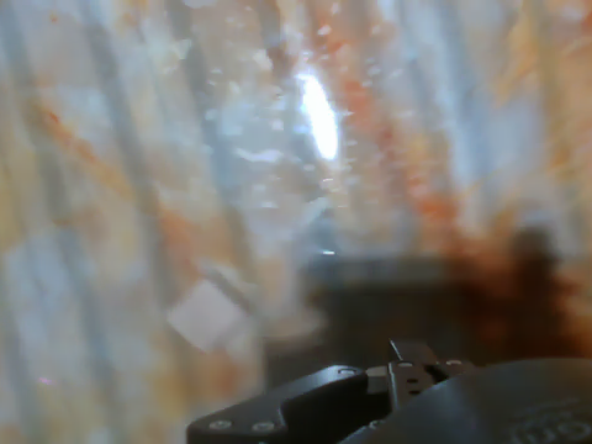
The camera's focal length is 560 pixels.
Given 0.6 m, is point (591, 249) nearer the camera than that?
=> yep
Along the viewing direction, how far away is point (62, 300)?
=> 0.313 m
What distance is point (201, 85) from the camera at?
=> 0.302 m
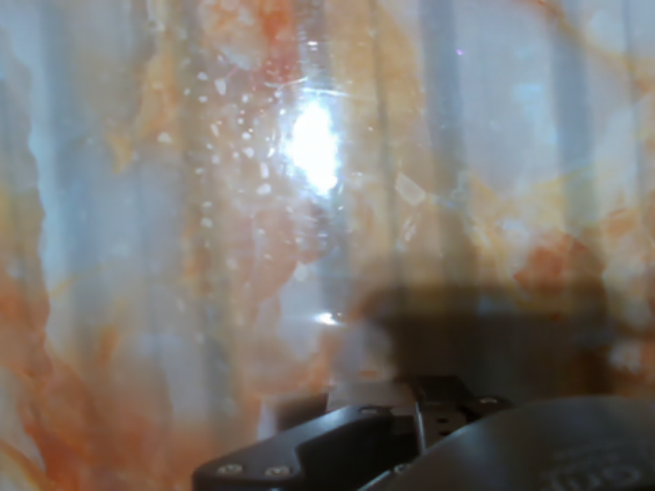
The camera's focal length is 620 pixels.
Given 0.09 m, is point (103, 392) nearer the camera than that?
=> nope
Along the viewing direction, how far away is point (579, 325)?
=> 0.223 m
What distance is point (246, 332) from the camera at?
=> 0.225 m
